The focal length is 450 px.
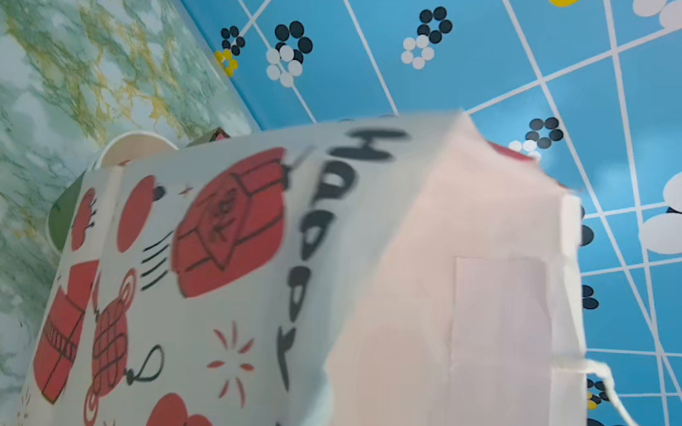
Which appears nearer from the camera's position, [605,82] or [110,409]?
[110,409]

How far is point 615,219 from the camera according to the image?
585 millimetres

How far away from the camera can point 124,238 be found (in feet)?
0.582

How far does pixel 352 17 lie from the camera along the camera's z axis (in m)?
0.542

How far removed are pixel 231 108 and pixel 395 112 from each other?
21.9cm

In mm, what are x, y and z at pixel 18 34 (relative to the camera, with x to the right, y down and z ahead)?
(-311, -163, 385)

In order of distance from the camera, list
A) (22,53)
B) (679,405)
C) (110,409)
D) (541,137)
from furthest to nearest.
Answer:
1. (679,405)
2. (541,137)
3. (22,53)
4. (110,409)

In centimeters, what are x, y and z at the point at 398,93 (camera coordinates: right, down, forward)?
(6.7, -14.1, 57.6)

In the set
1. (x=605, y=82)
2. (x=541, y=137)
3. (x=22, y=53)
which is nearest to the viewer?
(x=22, y=53)

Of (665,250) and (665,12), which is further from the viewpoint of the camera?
(665,250)

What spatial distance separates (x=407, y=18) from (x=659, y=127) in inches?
10.98

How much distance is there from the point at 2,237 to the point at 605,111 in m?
0.599

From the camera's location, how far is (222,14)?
58.4 cm

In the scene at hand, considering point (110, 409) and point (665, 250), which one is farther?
point (665, 250)

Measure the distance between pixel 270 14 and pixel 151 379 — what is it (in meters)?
0.520

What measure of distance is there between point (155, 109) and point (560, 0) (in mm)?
439

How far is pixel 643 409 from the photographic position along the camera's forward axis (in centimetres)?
73.3

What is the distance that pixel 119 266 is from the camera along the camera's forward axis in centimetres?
17.4

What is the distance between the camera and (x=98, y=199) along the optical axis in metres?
0.213

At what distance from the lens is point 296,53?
0.585 m

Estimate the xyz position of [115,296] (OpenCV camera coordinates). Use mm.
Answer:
(-91, 31, 168)

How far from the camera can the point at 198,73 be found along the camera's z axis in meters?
0.564

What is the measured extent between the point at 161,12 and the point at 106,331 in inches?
19.22
